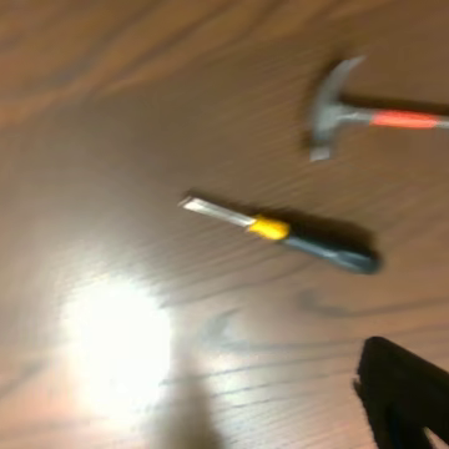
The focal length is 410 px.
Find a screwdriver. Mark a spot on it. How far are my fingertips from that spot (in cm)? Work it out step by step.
Where the fingertips would meet: pixel (165, 371), depth ≈ 9.5 cm
Screwdriver: pixel (357, 260), depth ≈ 28.2 cm
Forward = object depth − fingertip depth = 28.2 − 9.5 = 18.7 cm
Right of the fingertips ≈ 13.4 cm
Down from the fingertips ≈ -0.9 cm
Straight-line distance = √(forward² + right² + down²) = √(18.7² + 13.4² + (-0.9)²) = 23.0 cm
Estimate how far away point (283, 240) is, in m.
0.287
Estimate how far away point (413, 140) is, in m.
0.278
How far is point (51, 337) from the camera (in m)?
0.322
